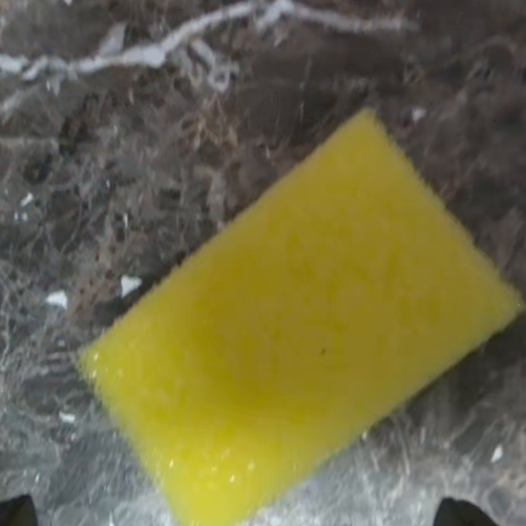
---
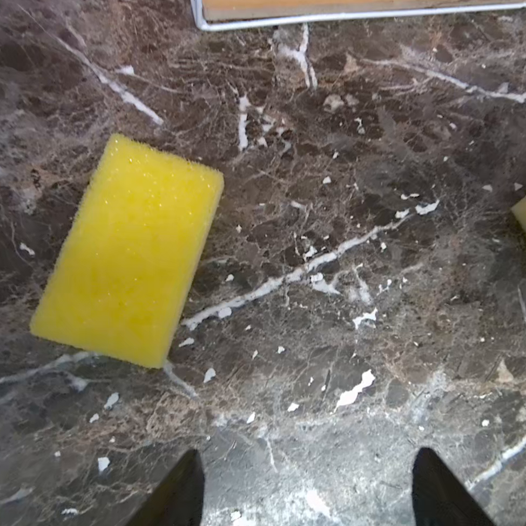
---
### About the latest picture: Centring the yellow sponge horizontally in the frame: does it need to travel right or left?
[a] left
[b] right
b

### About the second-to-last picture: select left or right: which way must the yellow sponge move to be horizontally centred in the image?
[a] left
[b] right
a

